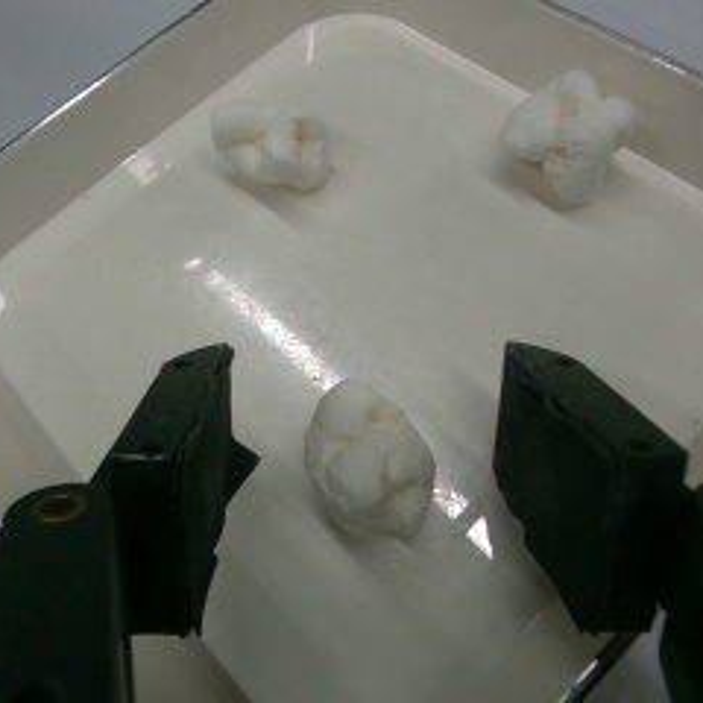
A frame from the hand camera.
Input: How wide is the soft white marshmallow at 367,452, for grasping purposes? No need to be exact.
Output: 19 mm.
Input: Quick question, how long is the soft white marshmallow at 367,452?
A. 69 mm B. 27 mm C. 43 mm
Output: B.
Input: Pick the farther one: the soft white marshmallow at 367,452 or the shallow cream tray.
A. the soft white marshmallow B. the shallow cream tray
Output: B.
